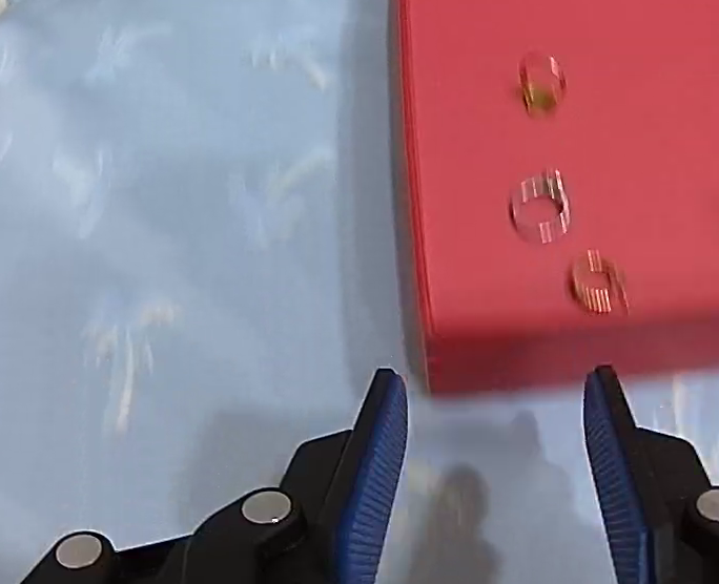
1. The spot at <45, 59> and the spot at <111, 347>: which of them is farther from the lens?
the spot at <45, 59>
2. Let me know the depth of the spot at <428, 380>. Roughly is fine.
169 mm
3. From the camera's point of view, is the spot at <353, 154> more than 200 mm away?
yes
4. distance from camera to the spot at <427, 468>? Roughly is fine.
171 mm
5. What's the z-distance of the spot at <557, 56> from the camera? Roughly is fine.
258 mm
